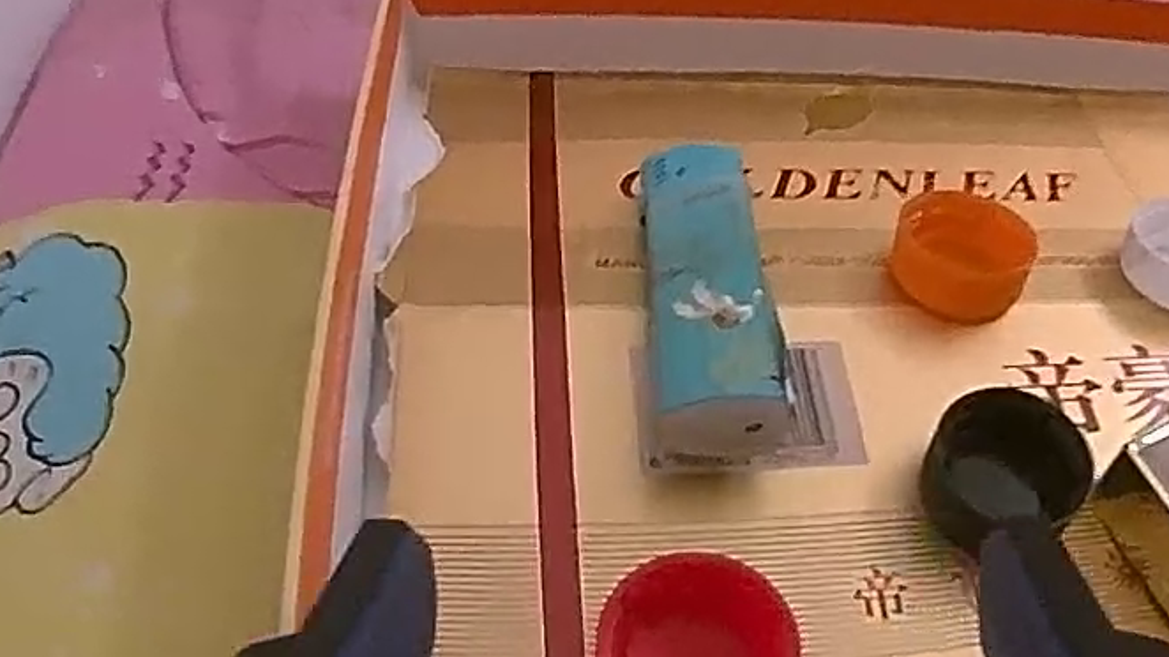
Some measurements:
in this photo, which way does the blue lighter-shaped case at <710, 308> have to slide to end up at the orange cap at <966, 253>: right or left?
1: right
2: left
1
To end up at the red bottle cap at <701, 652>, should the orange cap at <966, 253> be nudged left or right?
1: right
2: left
2
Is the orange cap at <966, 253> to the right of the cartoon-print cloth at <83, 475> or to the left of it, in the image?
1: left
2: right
2
